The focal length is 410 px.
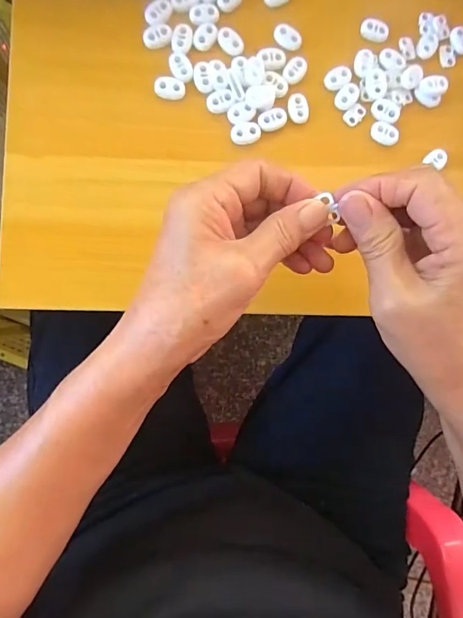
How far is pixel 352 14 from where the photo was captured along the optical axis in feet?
1.07

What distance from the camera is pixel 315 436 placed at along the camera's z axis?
1.347 ft

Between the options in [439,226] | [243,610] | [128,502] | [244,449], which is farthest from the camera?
[244,449]

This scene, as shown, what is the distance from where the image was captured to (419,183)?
199mm

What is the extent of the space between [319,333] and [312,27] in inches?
10.52

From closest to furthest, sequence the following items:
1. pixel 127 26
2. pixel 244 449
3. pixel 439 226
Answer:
pixel 439 226 < pixel 127 26 < pixel 244 449

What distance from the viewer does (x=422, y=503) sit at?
409 mm

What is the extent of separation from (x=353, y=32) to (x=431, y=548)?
1.486ft

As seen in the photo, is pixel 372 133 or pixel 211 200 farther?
pixel 372 133

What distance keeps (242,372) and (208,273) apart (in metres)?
0.66

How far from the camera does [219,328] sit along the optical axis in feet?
0.68

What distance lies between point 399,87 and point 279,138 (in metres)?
0.10

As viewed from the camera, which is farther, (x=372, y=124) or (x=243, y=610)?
(x=372, y=124)

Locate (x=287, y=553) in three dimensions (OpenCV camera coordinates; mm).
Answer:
(43, 185, 313)

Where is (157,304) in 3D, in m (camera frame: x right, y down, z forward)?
(-0.036, -0.002, 0.202)

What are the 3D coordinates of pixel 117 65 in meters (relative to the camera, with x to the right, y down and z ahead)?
(-0.084, -0.180, 0.305)

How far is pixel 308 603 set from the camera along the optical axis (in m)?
0.27

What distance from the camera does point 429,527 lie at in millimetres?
386

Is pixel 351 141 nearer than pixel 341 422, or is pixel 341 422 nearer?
pixel 351 141

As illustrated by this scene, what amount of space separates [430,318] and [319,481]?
0.25 metres

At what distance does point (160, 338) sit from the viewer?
20.2 centimetres

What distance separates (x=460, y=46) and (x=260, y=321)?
0.58 metres

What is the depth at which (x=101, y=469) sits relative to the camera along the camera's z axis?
24.5 centimetres
